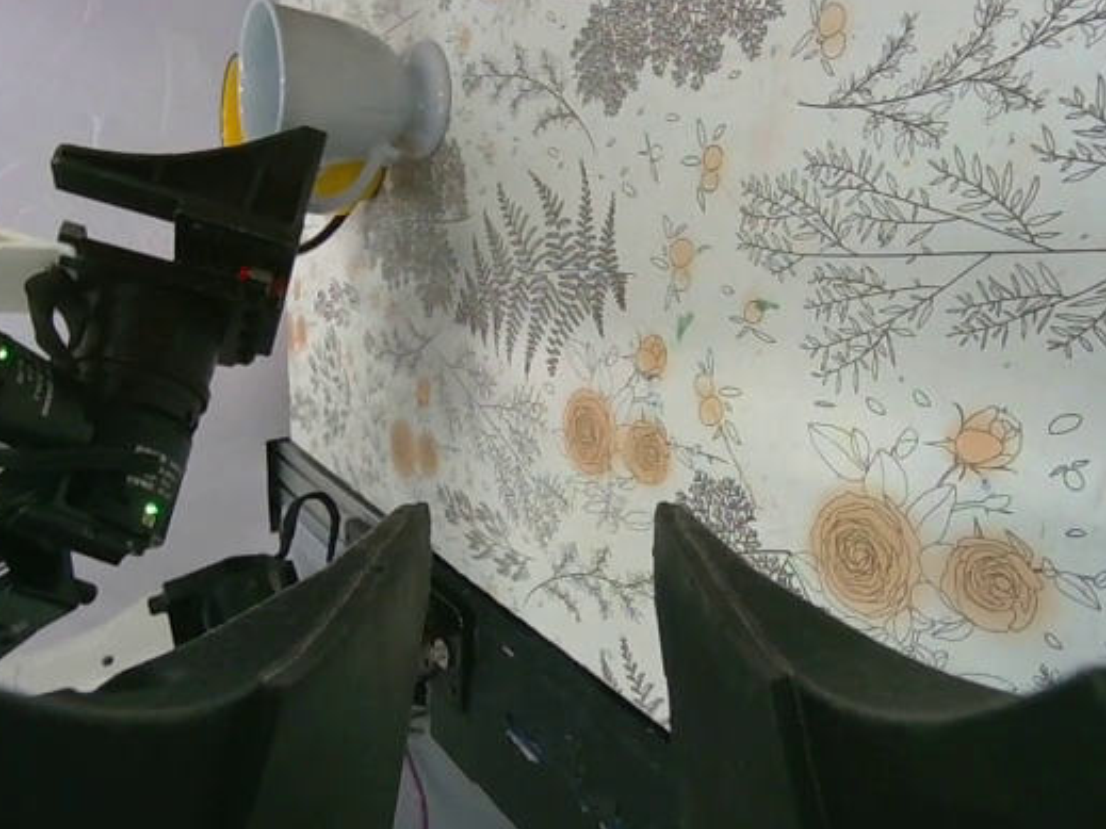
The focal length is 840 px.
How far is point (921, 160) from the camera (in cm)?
23.2
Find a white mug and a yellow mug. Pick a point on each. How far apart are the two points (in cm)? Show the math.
White mug: at (314, 71), depth ≈ 41.0 cm
Yellow mug: at (337, 177), depth ≈ 46.2 cm
Offset in the image plane ≈ 3.8 cm
Depth offset = 46.2 - 41.0 = 5.2 cm
Straight-line distance = √(offset in the image plane² + depth offset²) = √(3.8² + 5.2²) = 6.4 cm
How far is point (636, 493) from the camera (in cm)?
35.4
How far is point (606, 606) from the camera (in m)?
0.379
